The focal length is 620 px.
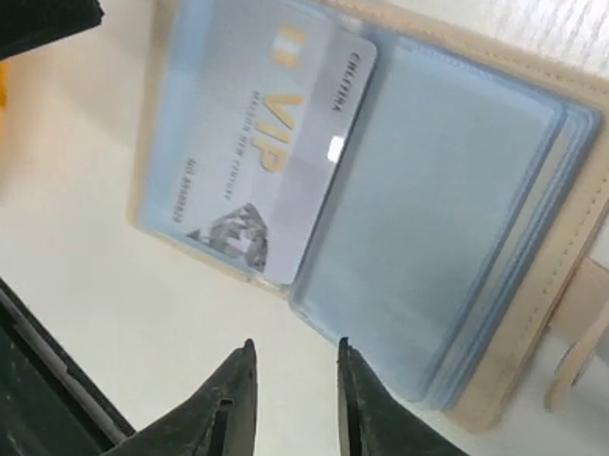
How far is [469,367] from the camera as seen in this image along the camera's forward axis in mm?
177

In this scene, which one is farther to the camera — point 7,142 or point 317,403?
point 7,142

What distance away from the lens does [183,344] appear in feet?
0.89

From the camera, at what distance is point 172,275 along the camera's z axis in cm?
27.1

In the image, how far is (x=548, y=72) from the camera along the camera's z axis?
16.0 centimetres

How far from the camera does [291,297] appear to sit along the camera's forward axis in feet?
0.73

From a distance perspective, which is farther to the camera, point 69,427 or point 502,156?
point 69,427

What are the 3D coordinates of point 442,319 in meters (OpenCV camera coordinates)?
(0.042, 0.028, 0.183)

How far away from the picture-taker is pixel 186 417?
9.9 cm

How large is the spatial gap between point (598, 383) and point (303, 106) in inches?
4.98

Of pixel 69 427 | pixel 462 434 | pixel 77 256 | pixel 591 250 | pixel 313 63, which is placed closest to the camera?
pixel 591 250

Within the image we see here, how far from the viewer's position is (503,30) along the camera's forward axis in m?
0.17

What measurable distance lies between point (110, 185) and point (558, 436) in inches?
8.76

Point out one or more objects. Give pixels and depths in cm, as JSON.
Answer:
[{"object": "silvery-white credit card", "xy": [270, 139], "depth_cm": 22.5}]

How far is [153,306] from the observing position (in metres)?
0.28

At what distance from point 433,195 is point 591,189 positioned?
0.04m

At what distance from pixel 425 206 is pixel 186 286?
12.2cm

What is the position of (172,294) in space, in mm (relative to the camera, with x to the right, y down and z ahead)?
(-59, 30, 272)
